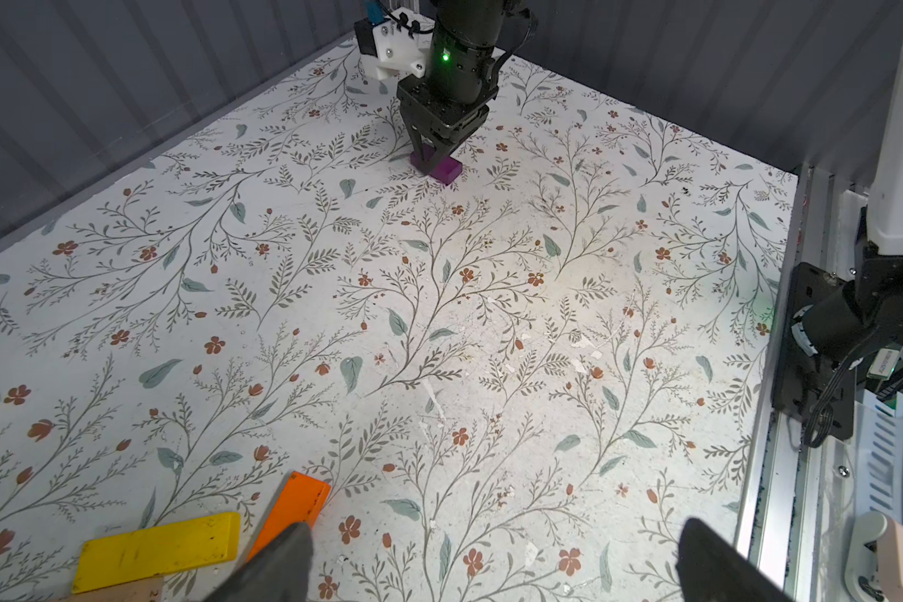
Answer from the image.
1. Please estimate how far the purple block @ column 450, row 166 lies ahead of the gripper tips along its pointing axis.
The forward offset of the purple block @ column 450, row 166 from the gripper's fingertips along the gripper's pointing direction is 42.1 centimeters.
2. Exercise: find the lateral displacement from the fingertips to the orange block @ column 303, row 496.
The horizontal offset in the image from the tool tip to the orange block @ column 303, row 496 is 13.8 centimeters to the left.
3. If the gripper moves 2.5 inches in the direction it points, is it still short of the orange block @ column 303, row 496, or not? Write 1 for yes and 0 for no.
1
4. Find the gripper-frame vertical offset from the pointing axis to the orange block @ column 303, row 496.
For the arm to point straight at the orange block @ column 303, row 496, its up/down shift in the gripper frame is 13.8 centimeters down.
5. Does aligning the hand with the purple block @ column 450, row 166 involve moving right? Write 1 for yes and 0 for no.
0
